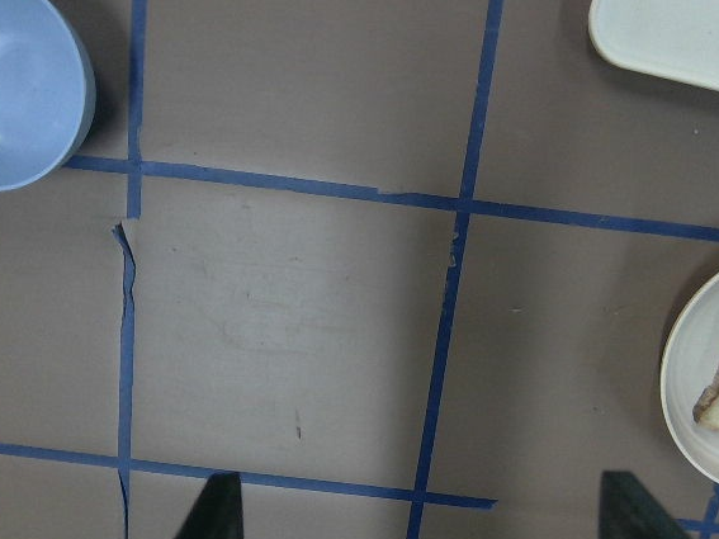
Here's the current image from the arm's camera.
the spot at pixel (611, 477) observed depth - 0.14 m
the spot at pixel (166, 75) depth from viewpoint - 0.42 m
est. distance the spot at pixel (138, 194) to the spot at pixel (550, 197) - 0.30 m
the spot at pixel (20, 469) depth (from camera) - 0.48 m
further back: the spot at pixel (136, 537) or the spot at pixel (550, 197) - the spot at pixel (136, 537)
